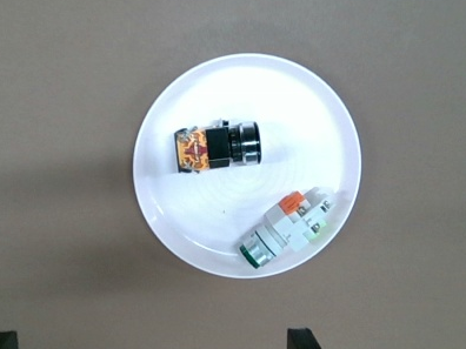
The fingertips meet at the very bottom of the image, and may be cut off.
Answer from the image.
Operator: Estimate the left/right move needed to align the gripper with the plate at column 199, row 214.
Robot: Right: 2.7 cm.
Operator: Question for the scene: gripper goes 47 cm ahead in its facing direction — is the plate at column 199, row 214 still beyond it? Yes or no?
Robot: No.
